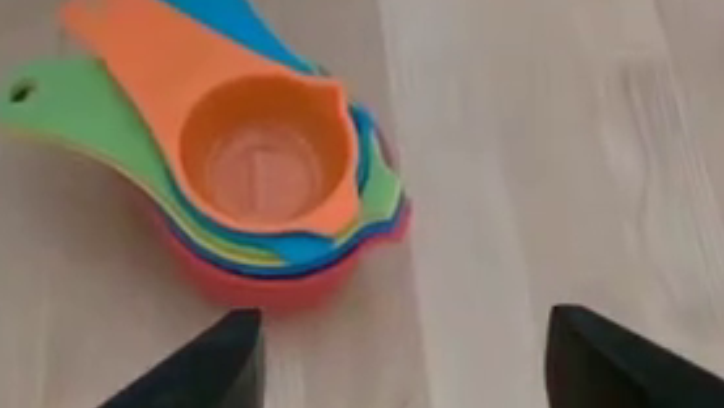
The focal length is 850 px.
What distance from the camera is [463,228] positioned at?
1.142 ft

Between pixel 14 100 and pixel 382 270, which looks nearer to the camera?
pixel 14 100

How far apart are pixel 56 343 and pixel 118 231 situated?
4.9 cm

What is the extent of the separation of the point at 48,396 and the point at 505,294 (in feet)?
0.58

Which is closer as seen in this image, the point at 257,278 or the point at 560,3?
the point at 257,278

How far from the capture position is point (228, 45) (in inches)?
11.27

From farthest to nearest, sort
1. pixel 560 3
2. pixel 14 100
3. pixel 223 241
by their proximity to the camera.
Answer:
pixel 560 3 → pixel 14 100 → pixel 223 241

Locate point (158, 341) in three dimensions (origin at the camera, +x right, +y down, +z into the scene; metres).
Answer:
(-0.076, 0.051, 0.306)

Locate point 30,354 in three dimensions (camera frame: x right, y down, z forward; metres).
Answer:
(-0.120, 0.054, 0.296)

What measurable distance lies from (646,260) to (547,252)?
0.142 feet

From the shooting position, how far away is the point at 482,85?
38.1 cm

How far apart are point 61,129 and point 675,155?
0.866ft

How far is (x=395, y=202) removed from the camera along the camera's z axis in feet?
0.93

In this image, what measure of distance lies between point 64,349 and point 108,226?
0.165 feet

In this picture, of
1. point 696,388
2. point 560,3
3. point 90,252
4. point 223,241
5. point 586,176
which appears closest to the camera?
point 696,388

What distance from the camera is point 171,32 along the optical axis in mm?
287

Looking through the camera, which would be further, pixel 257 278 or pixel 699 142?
pixel 699 142

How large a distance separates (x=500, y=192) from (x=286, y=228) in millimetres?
129

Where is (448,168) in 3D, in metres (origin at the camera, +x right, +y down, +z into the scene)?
(0.036, -0.015, 0.360)

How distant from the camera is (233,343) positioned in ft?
0.30

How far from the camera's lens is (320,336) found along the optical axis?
0.32 metres

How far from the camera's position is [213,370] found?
0.08 m

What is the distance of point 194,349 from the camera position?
0.294 ft
